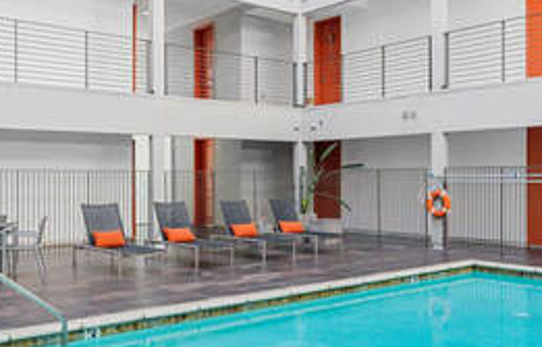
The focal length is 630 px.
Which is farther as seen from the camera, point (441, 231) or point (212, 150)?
point (212, 150)

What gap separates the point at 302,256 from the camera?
1027 cm

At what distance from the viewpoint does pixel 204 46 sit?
16541 mm

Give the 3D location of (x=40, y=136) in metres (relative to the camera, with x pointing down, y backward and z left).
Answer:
(-0.69, -12.37, 4.32)

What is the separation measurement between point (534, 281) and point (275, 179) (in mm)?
8165

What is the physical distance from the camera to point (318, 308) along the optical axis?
280 inches

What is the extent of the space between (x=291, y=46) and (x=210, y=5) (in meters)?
2.55

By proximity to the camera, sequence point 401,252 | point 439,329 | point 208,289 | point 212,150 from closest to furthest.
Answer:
1. point 439,329
2. point 208,289
3. point 401,252
4. point 212,150

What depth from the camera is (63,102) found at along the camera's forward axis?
10663 mm

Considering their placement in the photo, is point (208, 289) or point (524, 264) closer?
point (208, 289)

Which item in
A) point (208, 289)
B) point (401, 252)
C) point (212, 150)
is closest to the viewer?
point (208, 289)

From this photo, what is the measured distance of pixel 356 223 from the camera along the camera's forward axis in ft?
48.5

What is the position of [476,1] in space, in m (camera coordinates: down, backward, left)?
(-3.32, -12.11, -4.00)

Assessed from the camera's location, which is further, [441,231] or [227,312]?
[441,231]

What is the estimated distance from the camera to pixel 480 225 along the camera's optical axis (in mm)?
12304

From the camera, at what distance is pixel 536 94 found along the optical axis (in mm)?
9544

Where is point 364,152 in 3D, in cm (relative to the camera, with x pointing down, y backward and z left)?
(-47, -1465, -222)

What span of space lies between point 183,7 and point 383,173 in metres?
5.77

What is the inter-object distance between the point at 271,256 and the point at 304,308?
3.37m

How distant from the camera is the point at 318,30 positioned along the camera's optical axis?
1542 cm

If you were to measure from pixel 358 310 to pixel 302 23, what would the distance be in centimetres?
841

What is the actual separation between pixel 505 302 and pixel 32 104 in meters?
7.72

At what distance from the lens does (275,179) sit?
15.7 meters
